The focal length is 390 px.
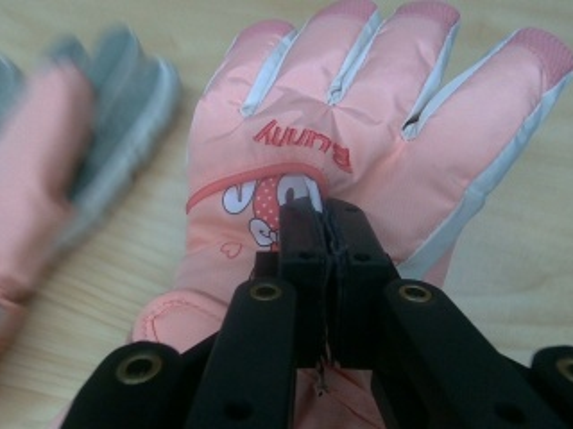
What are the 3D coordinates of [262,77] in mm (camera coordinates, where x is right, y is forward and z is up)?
(-10, 163, 58)

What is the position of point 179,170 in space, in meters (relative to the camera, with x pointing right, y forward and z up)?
(-0.058, 0.212, 0.024)

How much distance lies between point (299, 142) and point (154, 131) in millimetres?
101

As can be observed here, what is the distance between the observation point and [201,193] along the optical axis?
14.9 cm

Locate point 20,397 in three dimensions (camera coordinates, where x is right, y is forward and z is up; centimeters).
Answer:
(-11.3, 16.2, -7.8)

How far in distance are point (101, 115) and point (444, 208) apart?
170mm

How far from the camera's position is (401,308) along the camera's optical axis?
6.8 cm

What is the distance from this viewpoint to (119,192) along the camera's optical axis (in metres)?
0.199

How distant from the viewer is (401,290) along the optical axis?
7.3 cm

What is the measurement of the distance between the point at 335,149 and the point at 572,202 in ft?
0.499

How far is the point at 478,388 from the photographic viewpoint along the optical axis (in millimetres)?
49

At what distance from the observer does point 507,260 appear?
0.191 meters

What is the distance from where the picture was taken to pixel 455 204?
12.4 centimetres

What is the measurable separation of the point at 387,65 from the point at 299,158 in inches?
2.13

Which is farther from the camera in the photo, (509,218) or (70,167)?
(509,218)

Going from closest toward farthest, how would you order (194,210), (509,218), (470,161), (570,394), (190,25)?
(570,394), (470,161), (194,210), (509,218), (190,25)

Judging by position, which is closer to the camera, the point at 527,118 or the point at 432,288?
the point at 432,288

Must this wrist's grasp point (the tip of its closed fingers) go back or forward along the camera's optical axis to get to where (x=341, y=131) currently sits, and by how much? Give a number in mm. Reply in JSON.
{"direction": "forward", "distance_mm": 26}

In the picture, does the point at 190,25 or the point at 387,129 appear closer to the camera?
the point at 387,129

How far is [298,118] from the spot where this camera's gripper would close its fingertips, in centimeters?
5.1

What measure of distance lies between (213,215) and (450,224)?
8.1cm

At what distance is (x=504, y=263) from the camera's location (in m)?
0.191

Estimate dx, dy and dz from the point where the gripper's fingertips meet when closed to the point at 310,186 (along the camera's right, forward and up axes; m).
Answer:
(0.001, 0.016, 0.016)

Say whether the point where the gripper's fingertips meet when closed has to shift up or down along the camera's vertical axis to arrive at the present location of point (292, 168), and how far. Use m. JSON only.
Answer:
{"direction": "up", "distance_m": 0.022}

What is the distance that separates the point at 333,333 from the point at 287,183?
63 mm

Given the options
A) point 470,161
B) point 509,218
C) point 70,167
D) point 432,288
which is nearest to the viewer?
point 432,288

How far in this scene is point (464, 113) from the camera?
5.01 inches
